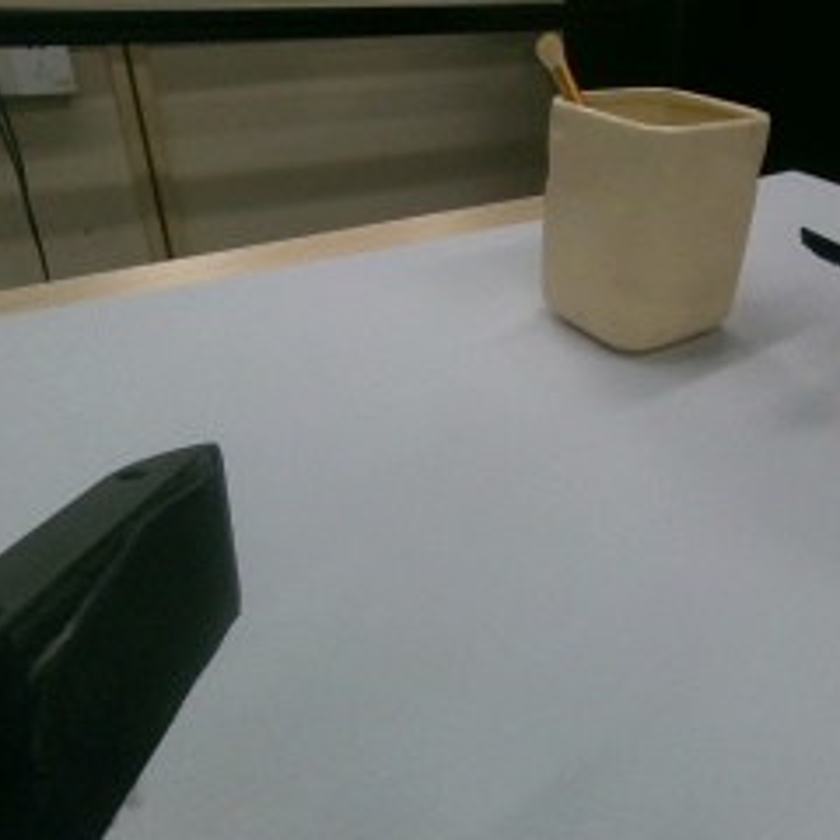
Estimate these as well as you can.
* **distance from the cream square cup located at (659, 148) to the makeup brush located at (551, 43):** 84 millimeters
